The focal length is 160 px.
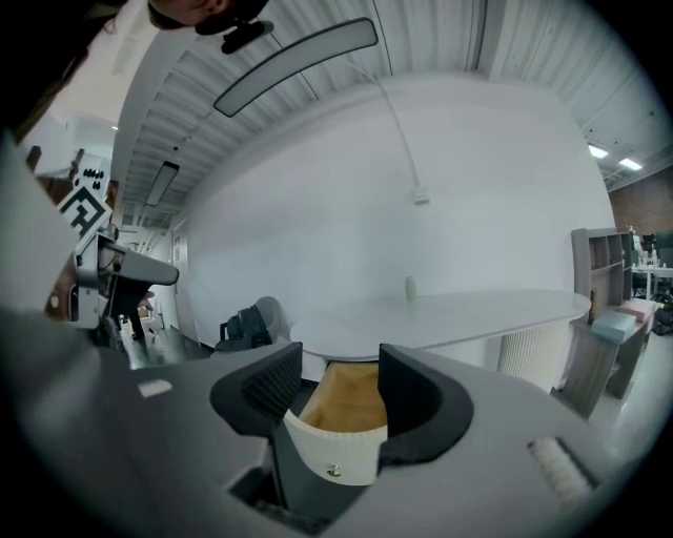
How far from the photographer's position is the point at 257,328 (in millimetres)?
1087

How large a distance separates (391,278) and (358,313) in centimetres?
31.5

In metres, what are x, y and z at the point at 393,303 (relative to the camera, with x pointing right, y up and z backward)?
(0.268, -0.190, -0.792)

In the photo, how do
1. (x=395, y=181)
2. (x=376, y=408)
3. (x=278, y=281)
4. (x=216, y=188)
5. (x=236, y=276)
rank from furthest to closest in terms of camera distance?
(x=216, y=188) → (x=236, y=276) → (x=278, y=281) → (x=395, y=181) → (x=376, y=408)

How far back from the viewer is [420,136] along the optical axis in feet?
2.573

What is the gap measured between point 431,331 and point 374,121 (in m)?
1.309

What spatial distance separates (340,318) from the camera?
64.4 centimetres

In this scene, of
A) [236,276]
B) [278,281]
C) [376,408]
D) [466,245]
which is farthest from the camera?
[236,276]

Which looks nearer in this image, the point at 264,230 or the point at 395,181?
the point at 395,181

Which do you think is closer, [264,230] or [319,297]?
[319,297]

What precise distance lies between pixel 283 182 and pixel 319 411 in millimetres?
1386

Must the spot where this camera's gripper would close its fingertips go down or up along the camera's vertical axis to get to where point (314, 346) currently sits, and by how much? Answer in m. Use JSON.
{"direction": "down", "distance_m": 0.166}

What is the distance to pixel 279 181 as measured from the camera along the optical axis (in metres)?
1.141

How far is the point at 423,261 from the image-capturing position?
2.683 feet

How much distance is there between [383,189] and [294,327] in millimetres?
874

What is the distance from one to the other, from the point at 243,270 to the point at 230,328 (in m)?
0.513

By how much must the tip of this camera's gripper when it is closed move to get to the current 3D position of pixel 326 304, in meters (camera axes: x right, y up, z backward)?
(-0.097, -0.193, -0.911)

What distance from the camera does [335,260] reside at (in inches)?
38.89

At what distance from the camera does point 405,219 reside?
0.844m

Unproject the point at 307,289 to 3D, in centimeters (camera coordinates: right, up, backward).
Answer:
(-23.8, -15.6, -106.2)

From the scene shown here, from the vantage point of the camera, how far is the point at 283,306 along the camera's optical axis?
1140mm

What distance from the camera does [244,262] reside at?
4.196ft

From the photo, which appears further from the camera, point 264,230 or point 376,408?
point 264,230

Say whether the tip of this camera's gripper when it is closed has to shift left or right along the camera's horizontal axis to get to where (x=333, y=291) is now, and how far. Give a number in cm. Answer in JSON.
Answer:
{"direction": "left", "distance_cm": 4.7}

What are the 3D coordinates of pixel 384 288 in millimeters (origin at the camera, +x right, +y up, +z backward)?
(243, -125, -892)

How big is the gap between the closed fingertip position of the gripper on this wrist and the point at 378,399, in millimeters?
469

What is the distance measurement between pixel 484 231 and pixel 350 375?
0.974 metres
